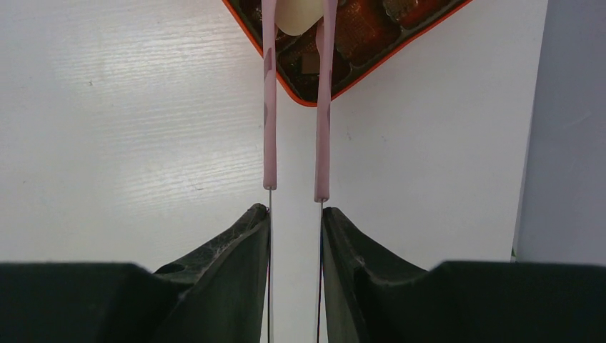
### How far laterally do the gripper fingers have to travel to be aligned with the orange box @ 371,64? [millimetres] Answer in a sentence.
Lining my fingers up with the orange box @ 371,64 takes a sideways move of 52 millimetres right.

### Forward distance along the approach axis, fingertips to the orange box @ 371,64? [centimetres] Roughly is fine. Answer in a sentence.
Counting only the direction the gripper points, the orange box @ 371,64 is ahead of the jaw tips by 12 centimetres.

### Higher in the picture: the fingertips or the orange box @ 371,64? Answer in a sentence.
In the picture, the orange box @ 371,64 appears higher than the fingertips.

